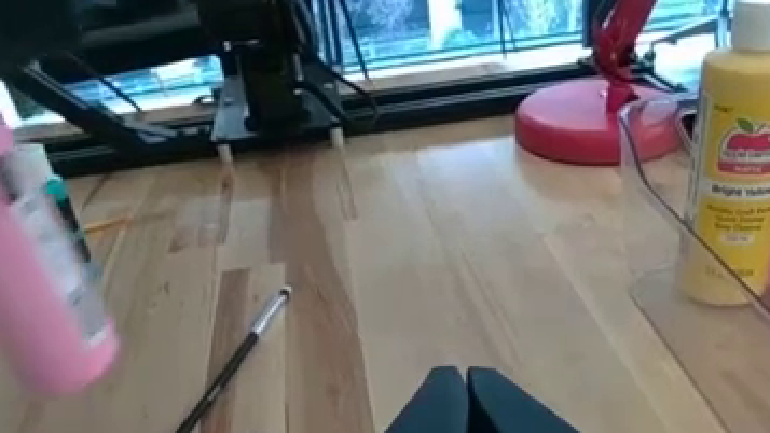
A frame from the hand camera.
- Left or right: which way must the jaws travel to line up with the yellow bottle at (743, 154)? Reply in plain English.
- In the photo, the yellow bottle at (743, 154) is found to the right of the gripper.
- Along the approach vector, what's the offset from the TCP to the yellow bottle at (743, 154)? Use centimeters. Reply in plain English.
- The gripper's remaining advance to be level with the yellow bottle at (743, 154) is 25.3 cm.
